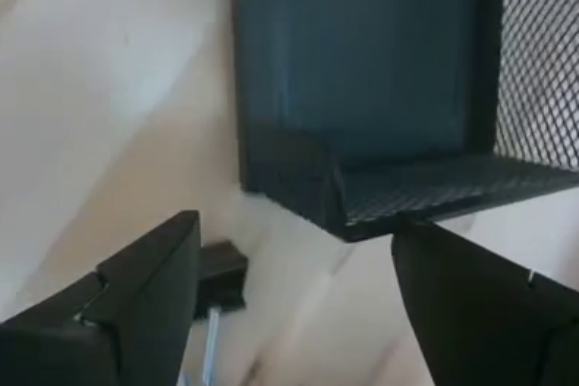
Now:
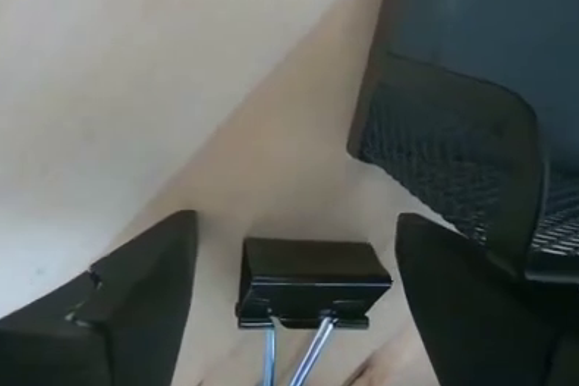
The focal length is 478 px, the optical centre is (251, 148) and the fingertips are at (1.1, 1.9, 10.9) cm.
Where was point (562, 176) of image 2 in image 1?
[391, 165]
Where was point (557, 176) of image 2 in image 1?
[387, 167]
